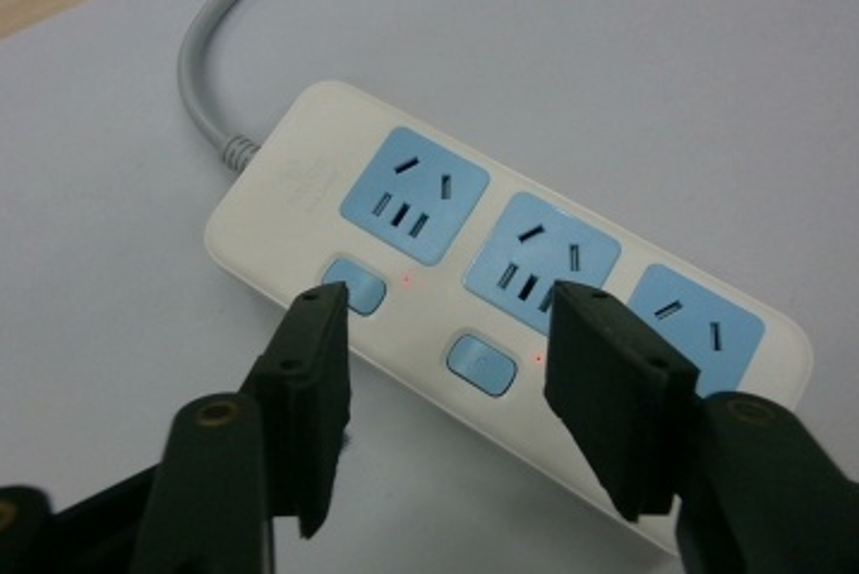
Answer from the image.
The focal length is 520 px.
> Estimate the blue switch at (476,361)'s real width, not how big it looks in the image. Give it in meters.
0.011m
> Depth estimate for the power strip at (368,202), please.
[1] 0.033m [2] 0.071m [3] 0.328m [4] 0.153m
[4]
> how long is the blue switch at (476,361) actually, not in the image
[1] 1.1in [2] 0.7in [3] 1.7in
[2]
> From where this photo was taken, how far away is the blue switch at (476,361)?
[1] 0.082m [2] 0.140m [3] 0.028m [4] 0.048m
[2]
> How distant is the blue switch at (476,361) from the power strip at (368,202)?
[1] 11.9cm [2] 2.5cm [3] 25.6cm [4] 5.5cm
[4]
